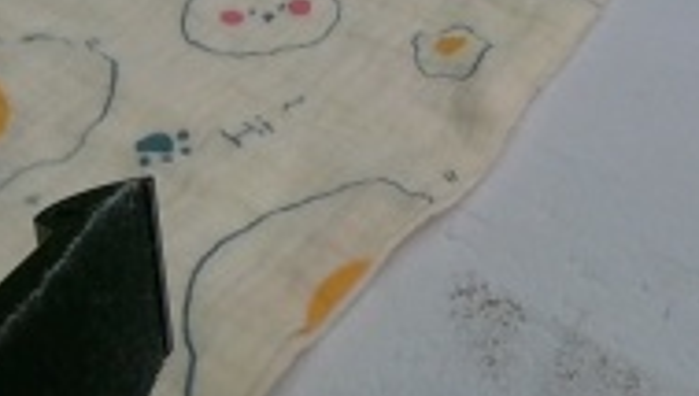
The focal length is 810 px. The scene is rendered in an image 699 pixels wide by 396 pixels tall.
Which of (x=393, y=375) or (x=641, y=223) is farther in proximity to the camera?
(x=641, y=223)

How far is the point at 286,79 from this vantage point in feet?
0.793

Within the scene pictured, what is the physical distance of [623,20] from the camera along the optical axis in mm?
257

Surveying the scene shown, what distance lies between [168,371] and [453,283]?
6.6cm

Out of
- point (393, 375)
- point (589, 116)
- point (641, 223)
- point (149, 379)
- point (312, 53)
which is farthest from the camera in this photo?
point (312, 53)

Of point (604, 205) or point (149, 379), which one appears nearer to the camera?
point (149, 379)

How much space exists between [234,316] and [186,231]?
2.9cm

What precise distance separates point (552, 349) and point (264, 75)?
12.0 cm

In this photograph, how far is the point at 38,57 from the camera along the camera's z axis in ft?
0.831

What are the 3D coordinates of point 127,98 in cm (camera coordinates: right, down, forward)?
(-6.4, -2.9, 23.8)

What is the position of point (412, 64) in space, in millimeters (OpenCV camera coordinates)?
(20, -41, 244)

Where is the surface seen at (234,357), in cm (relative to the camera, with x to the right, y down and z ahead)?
(-2.4, 3.4, 17.6)

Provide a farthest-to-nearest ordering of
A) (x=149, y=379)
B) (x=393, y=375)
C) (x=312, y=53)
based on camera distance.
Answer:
1. (x=312, y=53)
2. (x=393, y=375)
3. (x=149, y=379)

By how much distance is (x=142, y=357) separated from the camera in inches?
3.73

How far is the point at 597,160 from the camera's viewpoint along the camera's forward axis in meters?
0.213

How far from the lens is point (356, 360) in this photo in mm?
175

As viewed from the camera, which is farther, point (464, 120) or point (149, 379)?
point (464, 120)

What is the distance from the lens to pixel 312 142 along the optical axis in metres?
0.222

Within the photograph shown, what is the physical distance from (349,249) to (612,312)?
6.3 cm

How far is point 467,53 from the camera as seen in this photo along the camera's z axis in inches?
9.74

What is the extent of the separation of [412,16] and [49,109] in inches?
4.51

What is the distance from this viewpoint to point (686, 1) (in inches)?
10.40

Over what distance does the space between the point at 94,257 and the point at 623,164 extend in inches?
6.39
